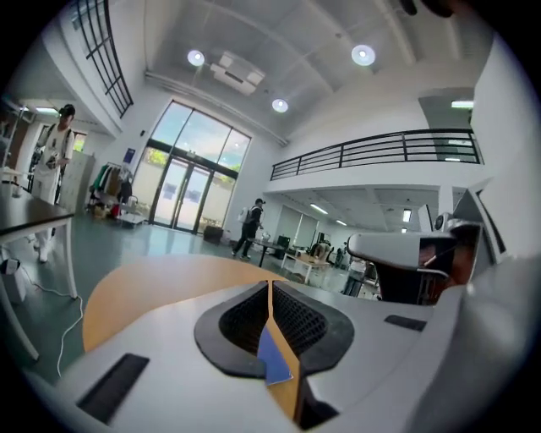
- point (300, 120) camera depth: 3.81 metres
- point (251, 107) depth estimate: 3.64 metres
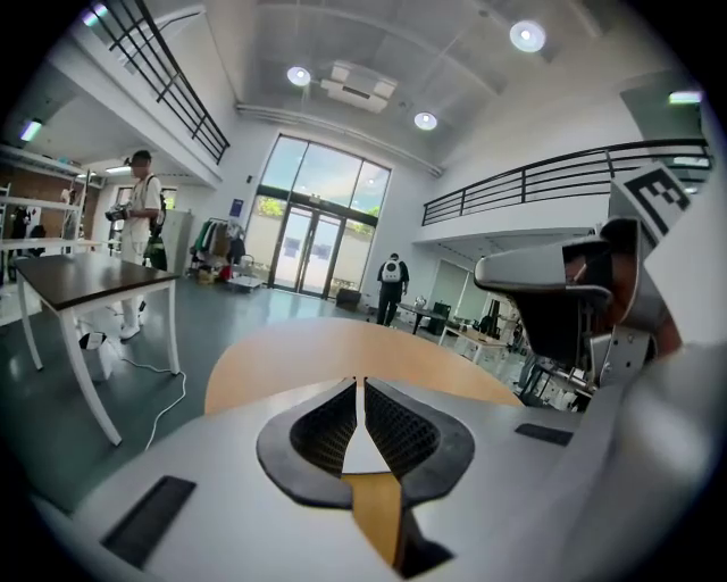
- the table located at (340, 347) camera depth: 0.56 metres
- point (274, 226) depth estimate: 3.66 metres
